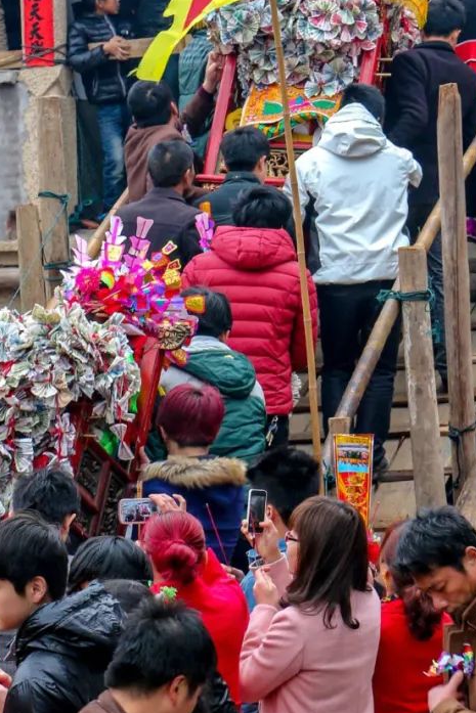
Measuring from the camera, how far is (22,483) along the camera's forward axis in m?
11.6

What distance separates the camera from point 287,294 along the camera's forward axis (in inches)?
626

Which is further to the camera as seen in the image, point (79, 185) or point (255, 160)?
point (79, 185)

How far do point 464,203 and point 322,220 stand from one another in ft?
2.40

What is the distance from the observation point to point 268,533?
11150mm

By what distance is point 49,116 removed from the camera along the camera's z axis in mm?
19528

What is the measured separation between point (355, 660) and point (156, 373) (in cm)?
450

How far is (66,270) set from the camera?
15932 millimetres

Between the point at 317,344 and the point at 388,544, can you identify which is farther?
the point at 317,344

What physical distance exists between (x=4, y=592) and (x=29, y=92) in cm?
1215

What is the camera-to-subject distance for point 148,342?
48.0 feet

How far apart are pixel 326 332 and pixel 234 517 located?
376 cm

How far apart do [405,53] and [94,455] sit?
468 centimetres

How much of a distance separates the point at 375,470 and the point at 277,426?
43 centimetres

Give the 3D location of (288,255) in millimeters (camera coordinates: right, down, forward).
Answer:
(195, -393, 15950)

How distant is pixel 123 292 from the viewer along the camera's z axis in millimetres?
14512

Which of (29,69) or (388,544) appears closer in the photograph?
(388,544)

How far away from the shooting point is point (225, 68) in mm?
19237

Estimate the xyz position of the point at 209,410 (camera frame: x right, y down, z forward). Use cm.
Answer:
(-10, 18, 1380)

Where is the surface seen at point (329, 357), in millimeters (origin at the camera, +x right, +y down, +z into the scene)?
(374, 4, 16893)

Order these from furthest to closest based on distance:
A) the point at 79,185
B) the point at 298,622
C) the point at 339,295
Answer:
the point at 79,185 > the point at 339,295 > the point at 298,622

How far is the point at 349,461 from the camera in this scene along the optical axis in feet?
42.6

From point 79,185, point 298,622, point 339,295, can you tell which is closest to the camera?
point 298,622
